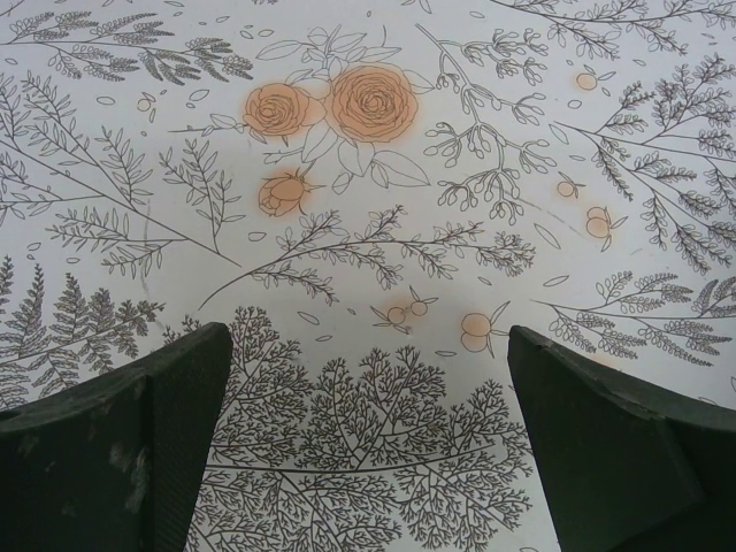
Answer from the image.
> I'd like to know the distance between the spot at pixel (346, 258) and the spot at pixel (277, 336).
(a) 8.4 centimeters (b) 4.0 centimeters (c) 17.7 centimeters
b
> As seen in the photo, which lies farther from the camera: the spot at pixel (277, 336) or the spot at pixel (711, 526)?
(a) the spot at pixel (277, 336) (b) the spot at pixel (711, 526)
a
> Report the depth value at the spot at pixel (458, 40).
(a) 28.8 centimeters (b) 20.4 centimeters
b
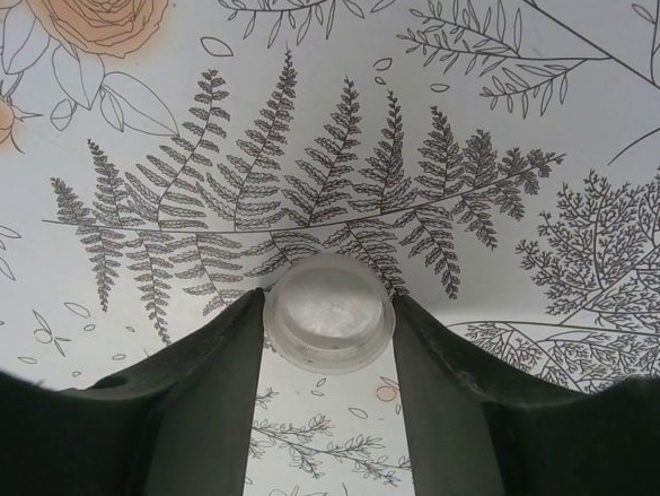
> I'd like to know the distance between the spot at pixel (24, 279) and the spot at pixel (310, 418).
(a) 11.7 centimeters (b) 6.4 centimeters
a
> As seen in the photo, which lies farther from the camera: the spot at pixel (344, 86) or the spot at pixel (310, 418)?
(a) the spot at pixel (344, 86) (b) the spot at pixel (310, 418)
b
> Report the depth value at the spot at pixel (24, 279).
(a) 34.6 centimeters (b) 164.4 centimeters (c) 75.4 centimeters (d) 15.9 centimeters
d
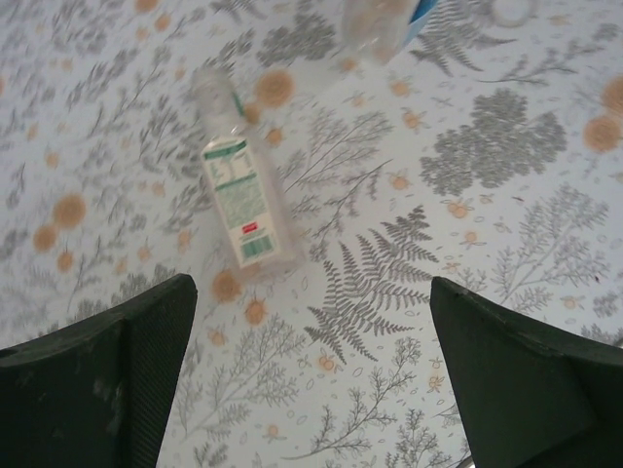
> I'd like to know the distance between the spot at pixel (213, 343) and the spot at pixel (421, 85).
(a) 58.8 centimeters (b) 32.2 centimeters
b
> As seen in the photo, which lies farther from the camera: the spot at pixel (42, 162) or the spot at pixel (132, 351)?
(a) the spot at pixel (42, 162) (b) the spot at pixel (132, 351)
a
> Report the depth value at the spot at pixel (250, 448).
(a) 18.2 centimeters (b) 34.9 centimeters
b
